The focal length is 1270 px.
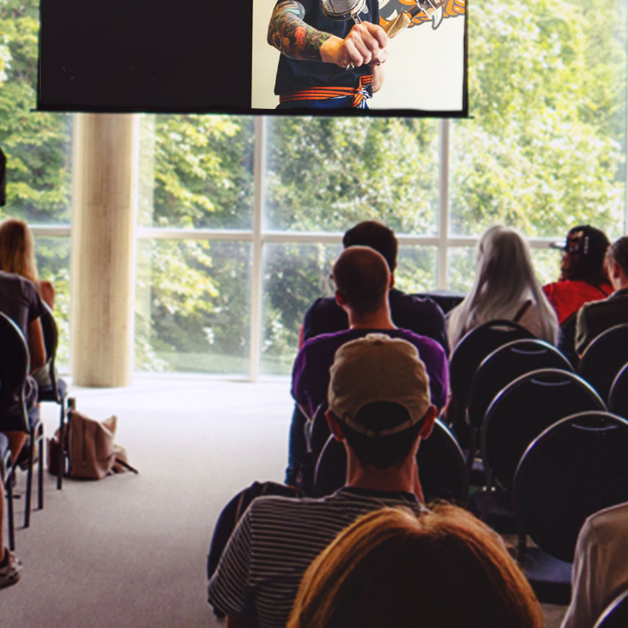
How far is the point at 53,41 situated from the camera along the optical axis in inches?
366

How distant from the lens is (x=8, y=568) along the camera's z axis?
193 inches

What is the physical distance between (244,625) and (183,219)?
28.4 feet

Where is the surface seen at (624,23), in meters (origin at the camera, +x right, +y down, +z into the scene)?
(2.46, -2.29, 10.38)

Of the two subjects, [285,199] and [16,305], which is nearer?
[16,305]

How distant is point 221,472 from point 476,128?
14.6 ft

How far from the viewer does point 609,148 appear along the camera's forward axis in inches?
410

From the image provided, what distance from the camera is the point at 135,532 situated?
5697 millimetres

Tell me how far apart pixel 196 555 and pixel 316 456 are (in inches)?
77.1

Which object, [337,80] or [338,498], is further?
[337,80]

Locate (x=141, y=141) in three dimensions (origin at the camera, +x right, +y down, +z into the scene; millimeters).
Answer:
(-1419, -1406, 10611)

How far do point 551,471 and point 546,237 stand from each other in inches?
283

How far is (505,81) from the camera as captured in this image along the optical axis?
33.8 feet

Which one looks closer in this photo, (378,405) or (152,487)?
(378,405)

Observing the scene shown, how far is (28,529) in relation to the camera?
224 inches

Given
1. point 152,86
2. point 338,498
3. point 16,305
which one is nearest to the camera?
point 338,498

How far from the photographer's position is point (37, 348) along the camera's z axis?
19.6 feet

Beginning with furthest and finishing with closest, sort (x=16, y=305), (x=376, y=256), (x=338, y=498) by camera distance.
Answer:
(x=16, y=305)
(x=376, y=256)
(x=338, y=498)

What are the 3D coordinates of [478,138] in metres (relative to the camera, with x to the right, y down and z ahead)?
(1.32, -1.40, 10.42)

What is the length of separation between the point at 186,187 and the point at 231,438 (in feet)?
10.5

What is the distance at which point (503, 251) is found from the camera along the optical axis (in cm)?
577

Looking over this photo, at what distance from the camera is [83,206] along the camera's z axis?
10044mm

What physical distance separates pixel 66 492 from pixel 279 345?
4.37 meters
